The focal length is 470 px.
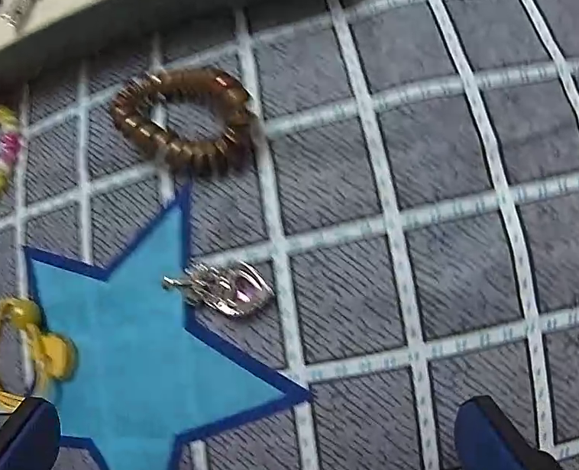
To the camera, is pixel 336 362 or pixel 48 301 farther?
pixel 48 301

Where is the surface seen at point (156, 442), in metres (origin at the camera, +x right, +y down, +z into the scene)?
(-0.047, 0.075, 0.153)

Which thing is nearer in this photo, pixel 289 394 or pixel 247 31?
pixel 289 394

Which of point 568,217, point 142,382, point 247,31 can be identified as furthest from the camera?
point 247,31

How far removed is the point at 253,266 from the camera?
15.8cm

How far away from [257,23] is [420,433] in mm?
164

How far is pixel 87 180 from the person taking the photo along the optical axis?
183 mm

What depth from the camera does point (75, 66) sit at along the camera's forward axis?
0.656ft

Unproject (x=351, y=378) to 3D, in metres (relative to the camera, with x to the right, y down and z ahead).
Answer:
(0.020, 0.045, 0.143)

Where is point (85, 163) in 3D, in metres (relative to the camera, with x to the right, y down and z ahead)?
(-0.086, -0.031, 0.185)

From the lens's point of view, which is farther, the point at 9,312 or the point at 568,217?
the point at 9,312

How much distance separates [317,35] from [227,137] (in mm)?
56

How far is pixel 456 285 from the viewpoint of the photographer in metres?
0.141

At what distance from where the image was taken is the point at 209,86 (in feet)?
0.523

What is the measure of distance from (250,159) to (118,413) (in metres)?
0.106

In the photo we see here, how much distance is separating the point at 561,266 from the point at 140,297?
14.7 centimetres

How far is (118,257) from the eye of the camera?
6.76 inches

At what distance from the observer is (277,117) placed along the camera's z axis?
16.6cm

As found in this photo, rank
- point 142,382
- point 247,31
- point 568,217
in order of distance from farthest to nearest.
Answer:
point 247,31 → point 142,382 → point 568,217

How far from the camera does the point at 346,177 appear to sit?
15.7 cm

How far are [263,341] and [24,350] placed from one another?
109mm

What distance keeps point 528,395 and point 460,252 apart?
0.168 feet

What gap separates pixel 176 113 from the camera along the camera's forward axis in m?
0.178
